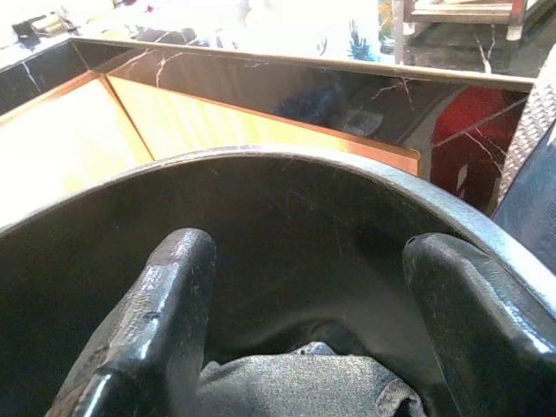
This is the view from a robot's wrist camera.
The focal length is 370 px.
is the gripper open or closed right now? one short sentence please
the gripper is open, with a wide gap between its fingers.

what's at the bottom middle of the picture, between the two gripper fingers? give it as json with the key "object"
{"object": "dark grey fabric"}

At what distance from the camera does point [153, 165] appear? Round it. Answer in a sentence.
As far as I can tell, point [153, 165] is 8 inches from the camera.

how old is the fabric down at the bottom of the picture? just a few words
can't tell from the photo

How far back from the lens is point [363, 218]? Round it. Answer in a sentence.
The camera sees point [363, 218] at a depth of 6 inches.

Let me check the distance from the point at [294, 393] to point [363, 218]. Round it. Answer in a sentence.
Taking depth into account, the point at [294, 393] and point [363, 218] are 6 inches apart.

